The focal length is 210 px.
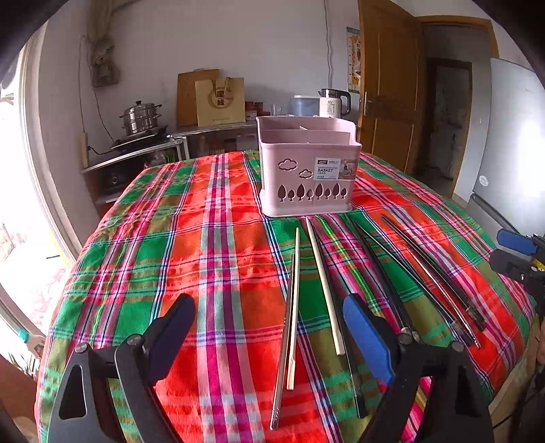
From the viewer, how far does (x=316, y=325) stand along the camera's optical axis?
173 mm

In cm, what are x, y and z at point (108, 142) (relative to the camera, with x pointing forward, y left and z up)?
(114.1, 126.3, 75.3)

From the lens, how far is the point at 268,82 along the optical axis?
128.3cm

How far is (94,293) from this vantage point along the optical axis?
0.615 ft

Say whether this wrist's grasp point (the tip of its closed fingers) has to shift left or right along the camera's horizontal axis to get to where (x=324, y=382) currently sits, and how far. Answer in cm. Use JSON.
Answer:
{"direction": "right", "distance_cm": 4.2}

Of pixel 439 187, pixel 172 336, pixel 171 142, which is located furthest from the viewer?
pixel 439 187

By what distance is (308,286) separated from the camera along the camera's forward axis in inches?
8.20

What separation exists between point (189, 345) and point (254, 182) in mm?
325

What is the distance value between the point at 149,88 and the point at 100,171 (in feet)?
2.35

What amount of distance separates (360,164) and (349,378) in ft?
1.78

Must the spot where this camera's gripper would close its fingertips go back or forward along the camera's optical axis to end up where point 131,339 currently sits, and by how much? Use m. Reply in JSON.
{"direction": "back", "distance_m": 0.066}

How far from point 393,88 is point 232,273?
1719mm

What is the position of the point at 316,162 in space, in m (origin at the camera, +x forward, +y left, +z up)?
(0.270, -0.064, 0.105)

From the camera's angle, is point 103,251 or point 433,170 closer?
point 103,251

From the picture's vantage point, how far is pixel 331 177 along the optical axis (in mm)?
288

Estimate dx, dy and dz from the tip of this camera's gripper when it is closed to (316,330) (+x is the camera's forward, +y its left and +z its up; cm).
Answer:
(3.9, -4.1, -4.6)

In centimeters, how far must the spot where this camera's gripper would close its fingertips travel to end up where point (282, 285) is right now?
8.3

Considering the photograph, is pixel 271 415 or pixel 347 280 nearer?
pixel 271 415

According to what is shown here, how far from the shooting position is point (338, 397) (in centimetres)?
11.9

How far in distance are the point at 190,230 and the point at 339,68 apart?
1.86 m

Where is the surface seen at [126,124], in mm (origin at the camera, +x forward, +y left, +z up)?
(966, 927, 737)

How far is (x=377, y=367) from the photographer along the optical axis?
0.07 meters

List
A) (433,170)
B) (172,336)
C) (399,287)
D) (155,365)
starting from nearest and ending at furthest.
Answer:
(155,365)
(172,336)
(399,287)
(433,170)

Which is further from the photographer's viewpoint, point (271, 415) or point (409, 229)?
point (409, 229)

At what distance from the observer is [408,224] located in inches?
11.46

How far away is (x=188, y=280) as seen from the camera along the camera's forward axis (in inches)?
8.43

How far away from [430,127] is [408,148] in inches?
67.81
